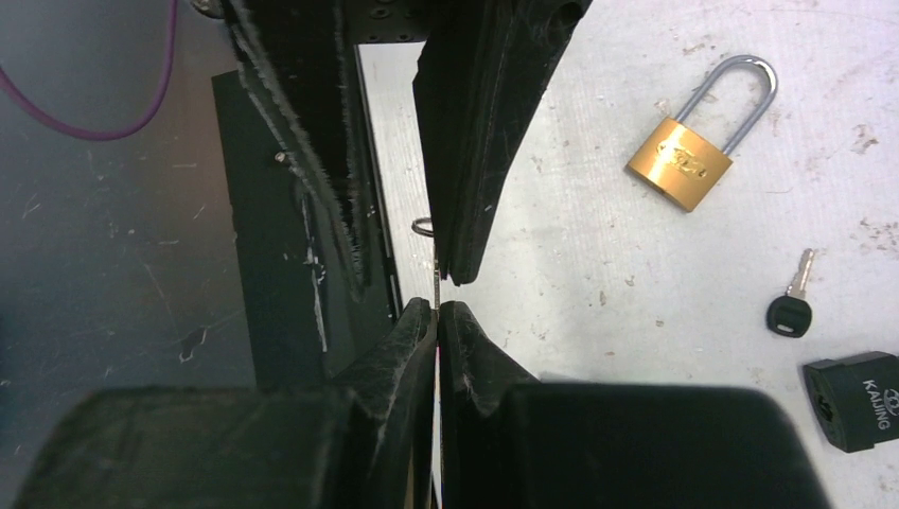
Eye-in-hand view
true length of the brass padlock @ (679,163) = 12 cm
width of the brass padlock @ (679,163) in scene = 5 cm
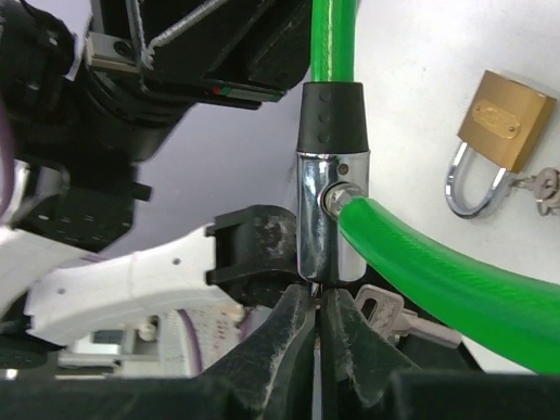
true length of the padlock @ (508,115) = 10 cm
